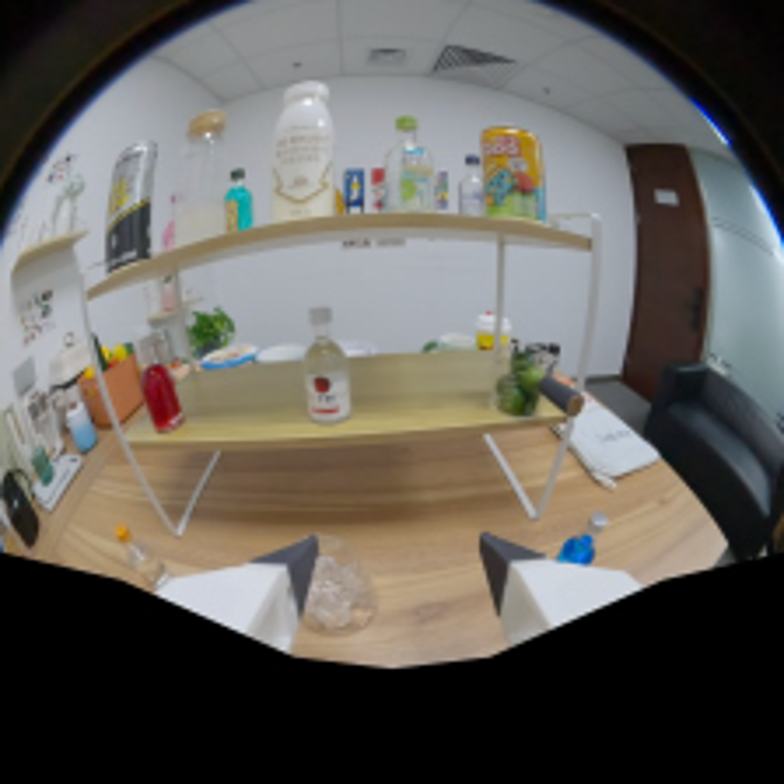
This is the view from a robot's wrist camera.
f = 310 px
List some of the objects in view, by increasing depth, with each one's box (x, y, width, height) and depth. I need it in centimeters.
yellow can: [480, 126, 66, 94]; 17.0 cm
clear glass bottle: [385, 116, 49, 98]; 17.9 cm
clear glass bowl: [304, 536, 74, 98]; 21.0 cm
clear glass bottle: [556, 511, 53, 56]; 22.8 cm
red bottle: [136, 336, 50, 98]; 23.5 cm
clear glass bottle: [304, 308, 46, 116]; 24.0 cm
teal bottle: [224, 168, 28, 66]; 25.8 cm
green glass jar: [497, 374, 31, 42]; 26.0 cm
clear glass bottle: [458, 154, 28, 63]; 27.2 cm
two-tier wooden shelf: [84, 214, 518, 322]; 29.6 cm

